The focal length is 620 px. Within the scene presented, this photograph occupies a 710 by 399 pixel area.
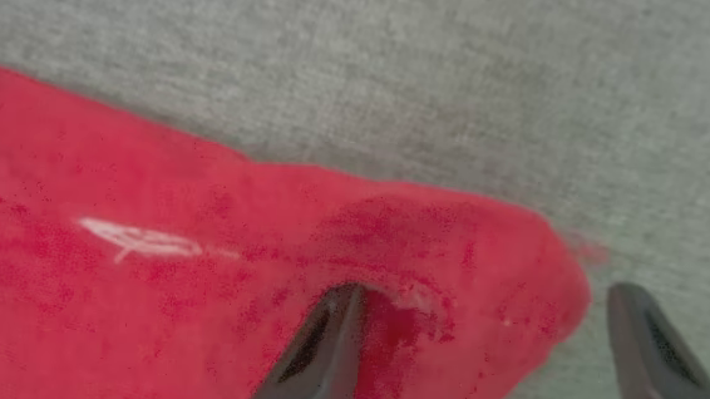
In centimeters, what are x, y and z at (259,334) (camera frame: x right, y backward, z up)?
(-1.6, -10.9, -2.3)

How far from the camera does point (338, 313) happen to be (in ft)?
0.321

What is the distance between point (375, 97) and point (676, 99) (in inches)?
2.24

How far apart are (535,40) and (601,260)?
0.141 ft

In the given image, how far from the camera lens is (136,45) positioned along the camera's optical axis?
4.61 inches

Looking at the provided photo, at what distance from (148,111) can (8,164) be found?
0.076ft

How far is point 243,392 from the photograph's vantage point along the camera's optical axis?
0.111 meters

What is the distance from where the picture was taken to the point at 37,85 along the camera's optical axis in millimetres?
113

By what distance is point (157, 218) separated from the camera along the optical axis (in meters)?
0.109

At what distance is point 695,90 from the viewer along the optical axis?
11.0 centimetres

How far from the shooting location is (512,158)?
0.369 feet

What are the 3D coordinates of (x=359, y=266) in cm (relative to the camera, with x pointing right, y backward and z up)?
(0.1, -10.4, -1.1)

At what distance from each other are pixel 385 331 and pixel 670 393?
48 millimetres

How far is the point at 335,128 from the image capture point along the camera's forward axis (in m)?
0.115

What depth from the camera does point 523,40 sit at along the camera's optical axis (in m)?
0.112

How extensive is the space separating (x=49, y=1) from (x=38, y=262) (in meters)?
0.044

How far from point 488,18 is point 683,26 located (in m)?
0.037

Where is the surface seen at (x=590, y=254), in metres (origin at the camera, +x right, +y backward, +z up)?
(0.045, -0.112, -0.010)
